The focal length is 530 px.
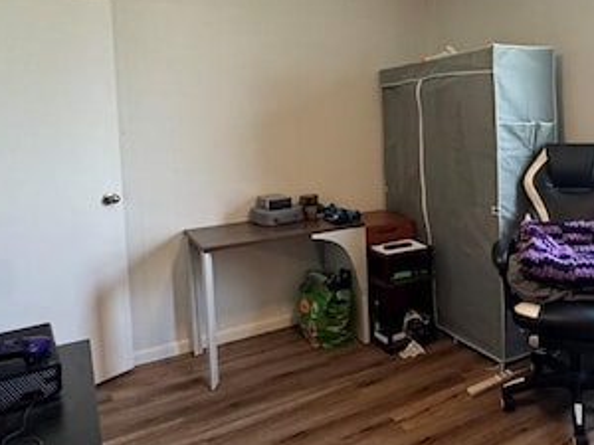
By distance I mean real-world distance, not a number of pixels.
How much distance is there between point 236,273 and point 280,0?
5.66 ft

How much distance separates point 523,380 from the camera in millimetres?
2392

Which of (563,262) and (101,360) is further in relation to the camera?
(101,360)

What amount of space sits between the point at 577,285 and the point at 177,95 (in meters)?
2.38

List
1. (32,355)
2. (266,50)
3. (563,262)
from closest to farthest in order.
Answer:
(32,355) → (563,262) → (266,50)

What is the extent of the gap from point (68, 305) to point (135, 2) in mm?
1609

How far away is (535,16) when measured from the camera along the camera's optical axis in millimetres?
2737

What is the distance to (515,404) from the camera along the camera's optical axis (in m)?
2.40

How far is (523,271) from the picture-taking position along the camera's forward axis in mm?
2268

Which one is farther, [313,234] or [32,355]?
[313,234]

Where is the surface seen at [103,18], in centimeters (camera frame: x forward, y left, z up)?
(284, 94, 105)

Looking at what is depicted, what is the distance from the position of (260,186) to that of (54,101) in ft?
3.90

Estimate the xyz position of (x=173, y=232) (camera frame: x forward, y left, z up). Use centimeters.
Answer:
(333, 66, -3)

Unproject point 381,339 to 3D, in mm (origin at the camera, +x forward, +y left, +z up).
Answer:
(3171, -518, -662)

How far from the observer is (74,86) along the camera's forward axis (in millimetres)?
2828

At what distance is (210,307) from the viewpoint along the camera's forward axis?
2840 millimetres

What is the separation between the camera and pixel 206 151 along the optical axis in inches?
131

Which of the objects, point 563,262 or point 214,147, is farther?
point 214,147

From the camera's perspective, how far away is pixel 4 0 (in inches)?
103

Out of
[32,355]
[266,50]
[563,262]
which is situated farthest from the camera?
[266,50]

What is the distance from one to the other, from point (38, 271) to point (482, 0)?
2.87 m

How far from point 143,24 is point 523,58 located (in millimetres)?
2096

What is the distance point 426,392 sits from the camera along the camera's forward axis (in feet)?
8.61
